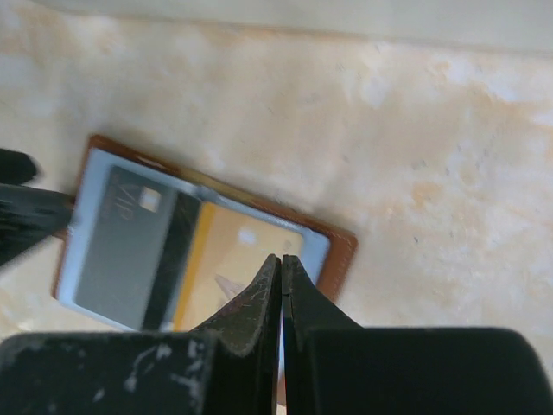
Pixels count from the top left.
Query: Looking at this photo, what's the depth of the spot at (42, 182), in cm? Roughly is fine. Return JSON.
Result: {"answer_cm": 22}
Query: Estimate the camera's range to the spot at (545, 322). [cm] Roughly is fine. Return JSON.
Result: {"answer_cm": 17}
Query: Tell me if the spot at (52, 176) is beyond 9 centimetres from the camera. Return JSON.
Result: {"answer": true}
Query: Would you say the spot at (282, 222) sits under 27 centimetres away from the camera? Return JSON.
Result: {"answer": true}
Query: the camera and the spot at (531, 256) less than 7 centimetres apart? Return JSON.
Result: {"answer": false}
